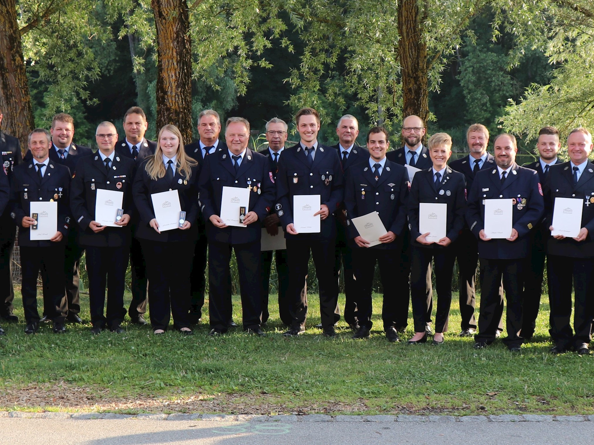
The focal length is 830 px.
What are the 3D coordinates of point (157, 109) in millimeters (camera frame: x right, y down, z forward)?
(-1727, -1404, 10405)

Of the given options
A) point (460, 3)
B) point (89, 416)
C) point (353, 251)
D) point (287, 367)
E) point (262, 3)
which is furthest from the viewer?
point (262, 3)

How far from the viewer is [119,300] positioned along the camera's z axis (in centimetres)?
799

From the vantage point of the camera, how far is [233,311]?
379 inches

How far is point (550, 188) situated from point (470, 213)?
2.31ft

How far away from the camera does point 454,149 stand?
40.3 m

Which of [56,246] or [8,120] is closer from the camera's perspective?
[56,246]

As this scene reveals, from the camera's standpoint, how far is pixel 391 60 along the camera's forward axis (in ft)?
39.5

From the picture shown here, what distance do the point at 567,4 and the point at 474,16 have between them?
3129 millimetres

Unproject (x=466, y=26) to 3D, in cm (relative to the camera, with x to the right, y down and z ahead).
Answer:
(287, -332, 1381)

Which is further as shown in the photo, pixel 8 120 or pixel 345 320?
pixel 8 120

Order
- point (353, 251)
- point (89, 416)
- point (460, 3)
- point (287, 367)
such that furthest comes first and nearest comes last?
point (460, 3), point (353, 251), point (287, 367), point (89, 416)

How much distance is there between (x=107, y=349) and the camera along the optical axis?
7088 mm

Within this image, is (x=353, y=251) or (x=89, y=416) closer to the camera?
(x=89, y=416)

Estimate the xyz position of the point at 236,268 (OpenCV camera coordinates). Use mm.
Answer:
(-850, 658, 11756)

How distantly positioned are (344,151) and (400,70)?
4993 millimetres

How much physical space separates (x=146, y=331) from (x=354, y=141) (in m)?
2.69

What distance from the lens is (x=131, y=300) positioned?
8.72 meters

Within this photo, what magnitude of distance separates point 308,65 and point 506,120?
7.79 metres

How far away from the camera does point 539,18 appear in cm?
1266

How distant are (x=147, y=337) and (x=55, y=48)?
9530 mm

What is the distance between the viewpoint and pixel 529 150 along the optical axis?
1162 inches

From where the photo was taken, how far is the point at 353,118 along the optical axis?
25.6 feet
